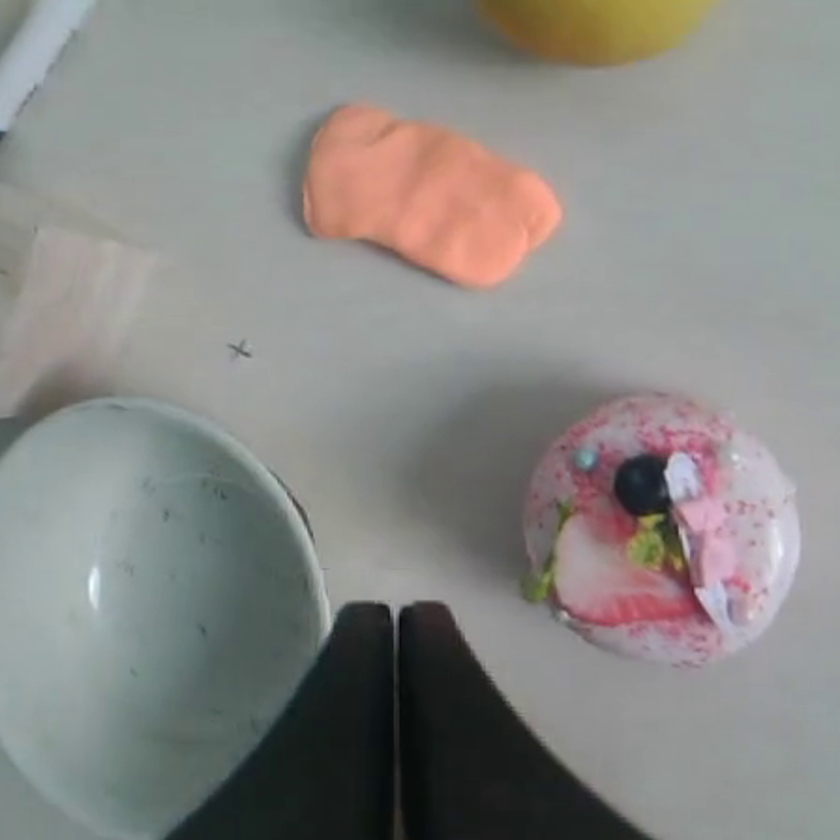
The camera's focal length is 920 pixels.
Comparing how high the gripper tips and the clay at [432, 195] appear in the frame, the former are lower.
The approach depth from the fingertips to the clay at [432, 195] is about 7.3 in.
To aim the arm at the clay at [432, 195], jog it 0.6 in right and 1.5 in up.
